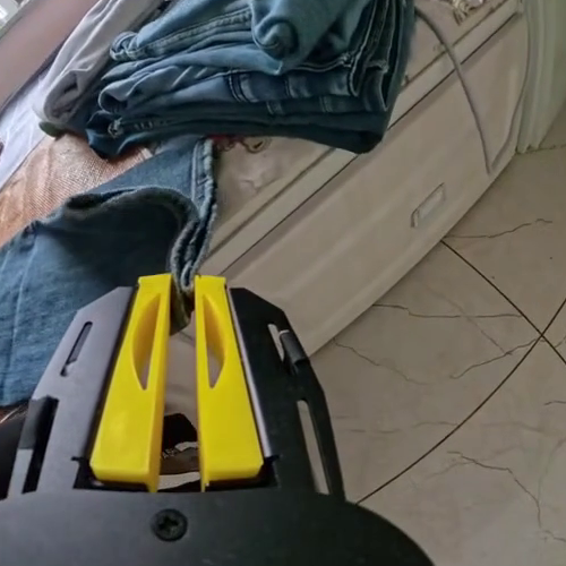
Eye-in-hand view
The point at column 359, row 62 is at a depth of 283 millimetres.
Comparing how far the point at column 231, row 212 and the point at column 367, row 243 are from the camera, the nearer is the point at column 231, row 212.
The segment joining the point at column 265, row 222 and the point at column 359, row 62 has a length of 205 millimetres.
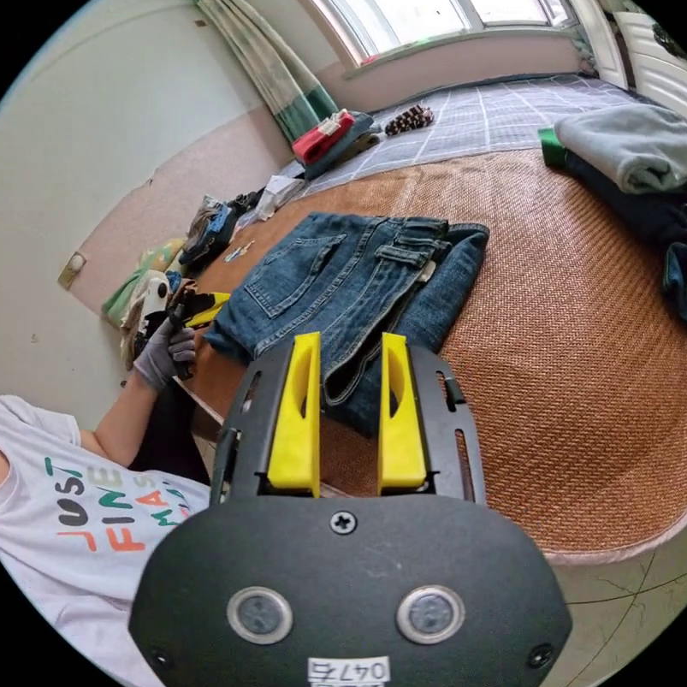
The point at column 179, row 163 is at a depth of 1306 millimetres.
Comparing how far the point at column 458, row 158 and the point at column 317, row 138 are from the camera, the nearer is the point at column 458, row 158.
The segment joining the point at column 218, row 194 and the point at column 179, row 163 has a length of 429 millimetres.
